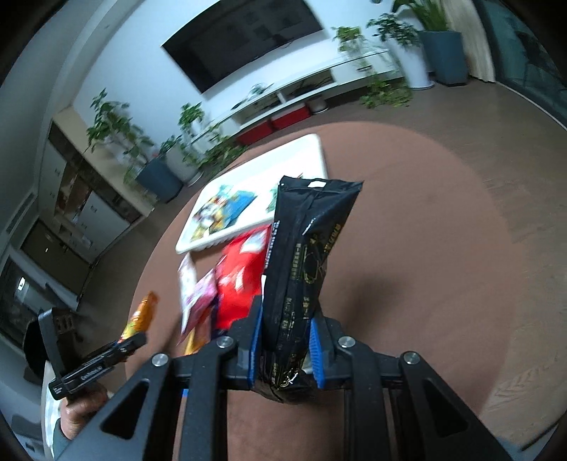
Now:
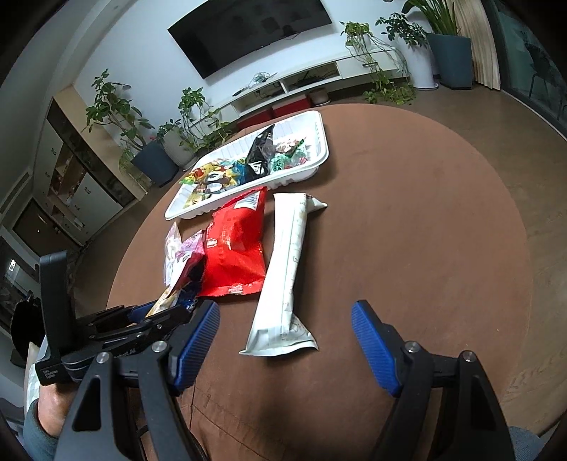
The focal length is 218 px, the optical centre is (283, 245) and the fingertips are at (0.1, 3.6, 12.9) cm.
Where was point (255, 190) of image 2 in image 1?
[261, 228]
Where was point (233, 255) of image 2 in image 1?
[244, 297]
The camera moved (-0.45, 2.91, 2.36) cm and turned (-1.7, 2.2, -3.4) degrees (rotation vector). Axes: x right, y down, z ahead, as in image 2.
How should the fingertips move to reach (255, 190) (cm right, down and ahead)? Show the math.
Same point in image 1: (261, 228)
Lens distortion: small
Corrected for the turn = (261, 228) rotated by (1.7, -2.2, 3.4) degrees = (254, 220)
Parallax in y = 220 - 190 = 30 px
Pixels from centre = 220 - 245 = -25 px
Depth = (focal length * move down - pixels from centre * move ahead) / parallax = (218 * 2.91 - (-25) * 2.36) / 30 = (634.38 - (-59)) / 30 = 693.38 / 30 = 23.1 cm
Right of the camera ≈ -3.1 cm
Down from the camera ≈ -6.0 cm
From the fingertips = (right, down, depth) - fingertips = (-3.1, -6.0, 23.1) - (0.1, 3.6, 12.9) = (-3.2, -9.6, 10.2) cm
Between the fingers? no
